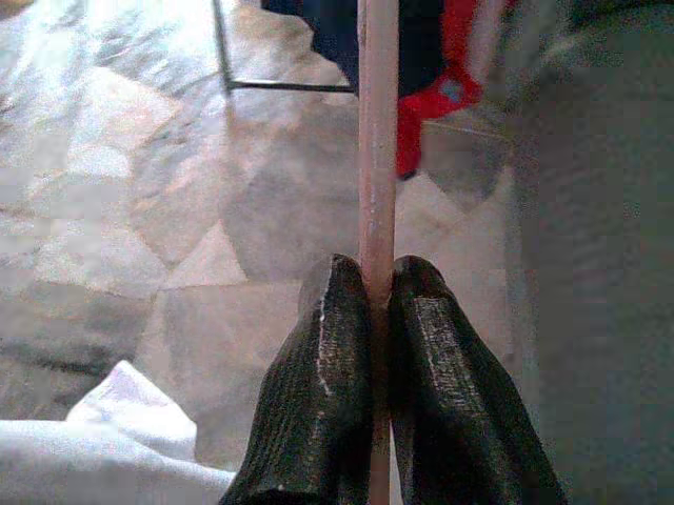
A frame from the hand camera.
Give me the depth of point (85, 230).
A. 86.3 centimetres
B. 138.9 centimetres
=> A
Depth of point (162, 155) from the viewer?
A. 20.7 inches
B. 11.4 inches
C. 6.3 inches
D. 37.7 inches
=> D
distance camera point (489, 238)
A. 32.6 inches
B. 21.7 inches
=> A
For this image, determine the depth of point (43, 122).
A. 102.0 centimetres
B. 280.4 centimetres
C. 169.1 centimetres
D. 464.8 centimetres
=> A
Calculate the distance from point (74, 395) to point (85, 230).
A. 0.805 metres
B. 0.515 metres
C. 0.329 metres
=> C
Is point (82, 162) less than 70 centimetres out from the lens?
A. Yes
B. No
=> B
